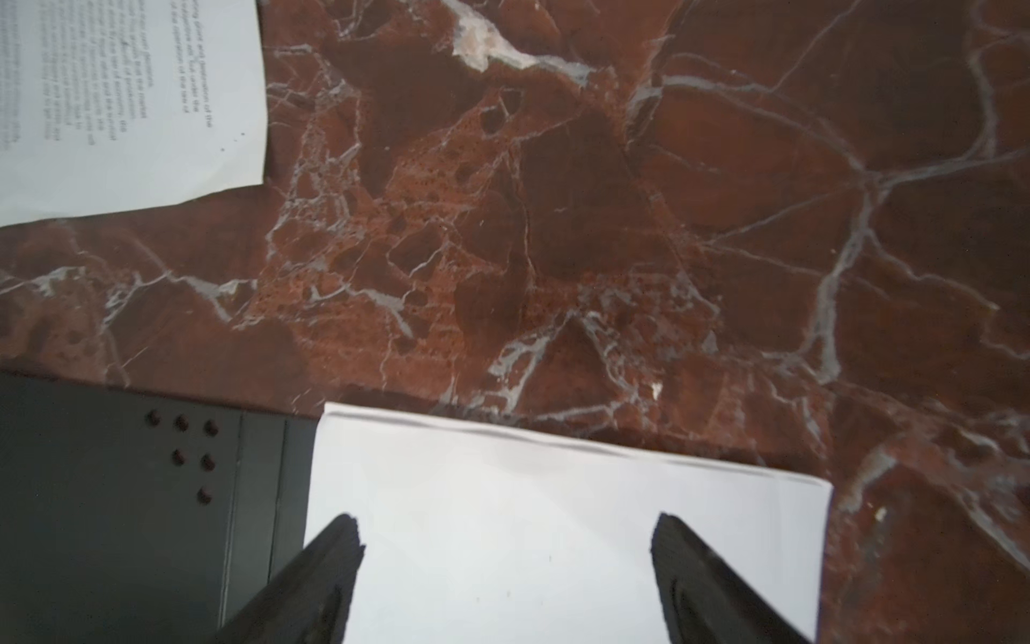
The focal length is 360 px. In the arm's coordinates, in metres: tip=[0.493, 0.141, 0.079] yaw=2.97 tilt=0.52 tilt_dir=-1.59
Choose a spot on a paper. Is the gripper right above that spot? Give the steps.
Paper: pixel (506, 521)
Going straight down, the gripper lands at: (510, 455)
Offset right in the picture ≈ -0.002 m
Offset up in the picture ≈ -0.026 m
Picture right, in the arm's axes = (cos(yaw), sin(yaw)) = (cos(2.97), sin(2.97)) = (-0.985, 0.171)
Picture up, in the arm's axes = (-sin(yaw), cos(yaw)) = (-0.171, -0.985)
Move = offset right · picture right + offset up · picture up = -0.002 · (-0.985, 0.171) + (-0.026) · (-0.171, -0.985) = (0.006, 0.025) m
Target = tip + move = (0.493, 0.141) + (0.006, 0.025) = (0.499, 0.166) m
Length of the move = √(0.006² + 0.025²) = 0.026 m
Lined up (within 0.02 m)? 0.026 ≥ 0.02, so no
